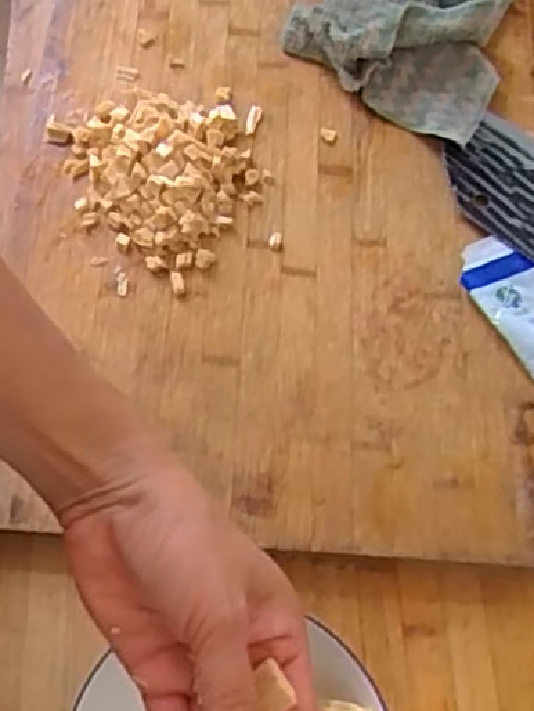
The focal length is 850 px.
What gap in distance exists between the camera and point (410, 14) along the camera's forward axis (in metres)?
0.543

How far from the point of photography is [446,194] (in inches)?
21.29

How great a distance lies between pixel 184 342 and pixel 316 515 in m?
0.123

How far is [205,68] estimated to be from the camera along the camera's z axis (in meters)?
0.568

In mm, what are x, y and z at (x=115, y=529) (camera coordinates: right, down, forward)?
(-57, 64, 317)

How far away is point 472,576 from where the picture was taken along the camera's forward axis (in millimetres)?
472

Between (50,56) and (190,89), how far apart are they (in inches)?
4.00

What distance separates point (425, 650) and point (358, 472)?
0.095m

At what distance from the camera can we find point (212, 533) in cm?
32.4

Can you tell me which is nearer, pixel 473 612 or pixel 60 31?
pixel 473 612

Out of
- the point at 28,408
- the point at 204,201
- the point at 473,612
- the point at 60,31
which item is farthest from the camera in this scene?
the point at 60,31

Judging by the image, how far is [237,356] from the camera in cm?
49.2

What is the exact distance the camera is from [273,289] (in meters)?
0.512

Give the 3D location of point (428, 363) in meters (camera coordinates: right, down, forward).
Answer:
(0.092, 0.003, 0.498)

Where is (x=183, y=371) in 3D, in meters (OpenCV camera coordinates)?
(-0.048, 0.008, 0.484)

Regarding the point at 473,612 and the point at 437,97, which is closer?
the point at 473,612

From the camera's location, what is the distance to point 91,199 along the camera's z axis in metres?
0.520

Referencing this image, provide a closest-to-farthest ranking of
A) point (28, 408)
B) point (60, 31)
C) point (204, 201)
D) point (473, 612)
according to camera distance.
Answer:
point (28, 408), point (473, 612), point (204, 201), point (60, 31)

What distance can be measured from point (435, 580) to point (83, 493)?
0.753ft

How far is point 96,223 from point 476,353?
0.240m

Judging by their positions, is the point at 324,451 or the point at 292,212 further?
the point at 292,212

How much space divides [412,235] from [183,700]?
31.1 cm

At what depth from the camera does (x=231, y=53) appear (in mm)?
575
